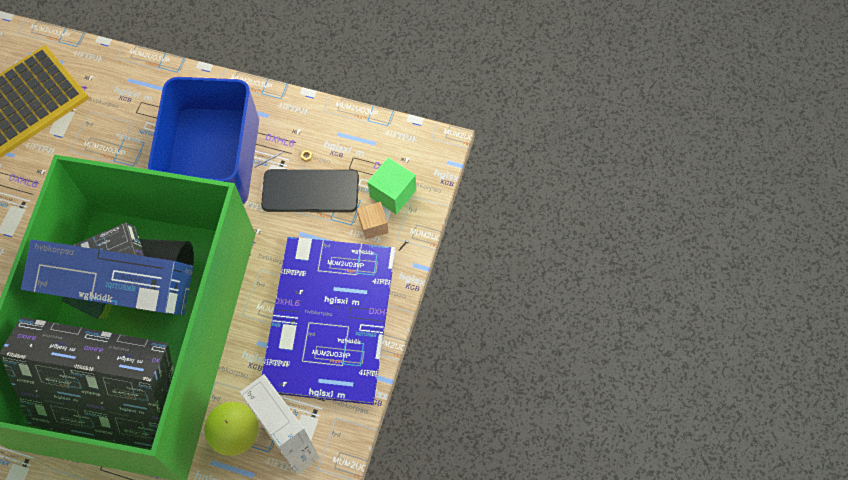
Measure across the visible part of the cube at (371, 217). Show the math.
Actual size ≈ 4.8 cm
Endpoints: (368, 205), (377, 235)
Size in pixels = √((377 − 368)² + (235 − 205)²) = 31 px
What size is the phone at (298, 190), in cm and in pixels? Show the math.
Actual size ≈ 14.7 cm
Endpoints: (262, 190), (357, 191)
Size in pixels = √((357 − 262)² + (191 − 190)²) = 95 px
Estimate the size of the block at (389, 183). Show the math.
Actual size ≈ 6.5 cm
Endpoints: (374, 173), (410, 197)
Size in pixels = √((410 − 374)² + (197 − 173)²) = 43 px
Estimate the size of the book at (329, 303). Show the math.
Actual size ≈ 23.9 cm
Endpoints: (316, 398), (338, 242)
Size in pixels = √((338 − 316)² + (398 − 242)²) = 158 px
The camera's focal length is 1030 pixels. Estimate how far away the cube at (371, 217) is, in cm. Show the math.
Depth = focal length × actual size / size in pixels = 1030 × 4.8 / 31 = 159.5 cm
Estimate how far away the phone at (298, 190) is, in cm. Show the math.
Depth = focal length × actual size / size in pixels = 1030 × 14.7 / 95 = 159.4 cm
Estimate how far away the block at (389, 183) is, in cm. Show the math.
Depth = focal length × actual size / size in pixels = 1030 × 6.5 / 43 = 155.7 cm
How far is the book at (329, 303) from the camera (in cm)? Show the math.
Depth = focal length × actual size / size in pixels = 1030 × 23.9 / 158 = 155.8 cm
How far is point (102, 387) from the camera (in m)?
1.32
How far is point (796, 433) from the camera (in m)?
2.06
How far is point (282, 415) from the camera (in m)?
1.27
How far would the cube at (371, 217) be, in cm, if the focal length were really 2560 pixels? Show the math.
Depth = focal length × actual size / size in pixels = 2560 × 4.8 / 31 = 396.4 cm
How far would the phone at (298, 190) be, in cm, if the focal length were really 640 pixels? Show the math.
Depth = focal length × actual size / size in pixels = 640 × 14.7 / 95 = 99.0 cm
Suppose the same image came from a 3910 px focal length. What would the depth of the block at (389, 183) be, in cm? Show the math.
Depth = focal length × actual size / size in pixels = 3910 × 6.5 / 43 = 591.0 cm
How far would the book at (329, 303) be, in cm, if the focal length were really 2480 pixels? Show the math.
Depth = focal length × actual size / size in pixels = 2480 × 23.9 / 158 = 375.1 cm
